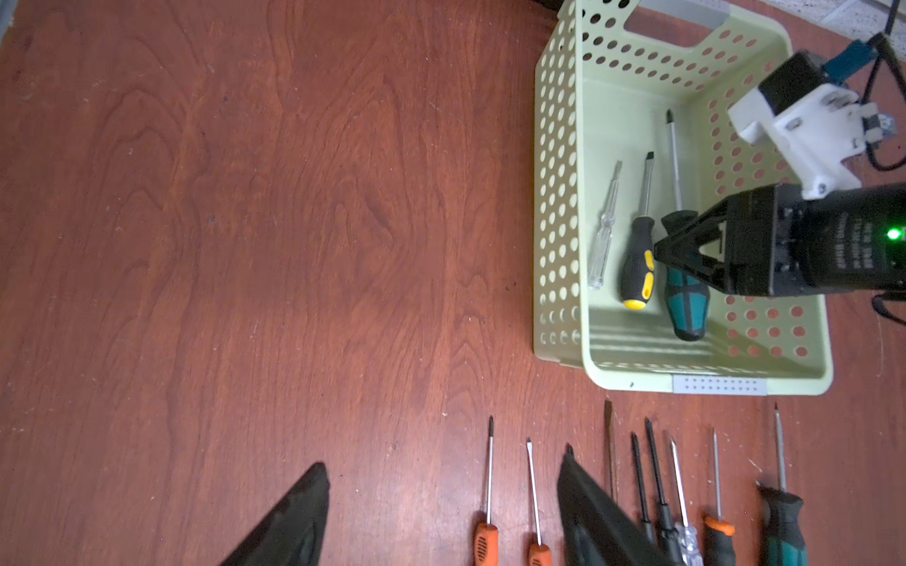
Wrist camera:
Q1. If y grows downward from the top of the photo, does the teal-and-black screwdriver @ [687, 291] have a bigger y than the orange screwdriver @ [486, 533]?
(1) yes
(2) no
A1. (2) no

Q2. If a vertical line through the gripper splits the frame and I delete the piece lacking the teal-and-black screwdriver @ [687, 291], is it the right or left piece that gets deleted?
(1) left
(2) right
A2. (1) left

